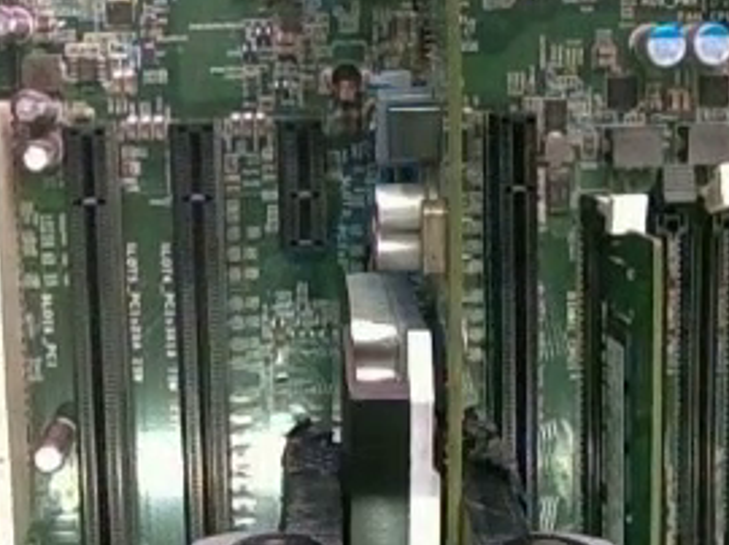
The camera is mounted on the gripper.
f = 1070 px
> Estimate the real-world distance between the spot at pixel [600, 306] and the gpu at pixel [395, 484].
8.7 cm
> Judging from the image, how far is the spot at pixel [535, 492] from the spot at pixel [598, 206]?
6.0 cm
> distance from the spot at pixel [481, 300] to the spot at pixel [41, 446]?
9.1 cm
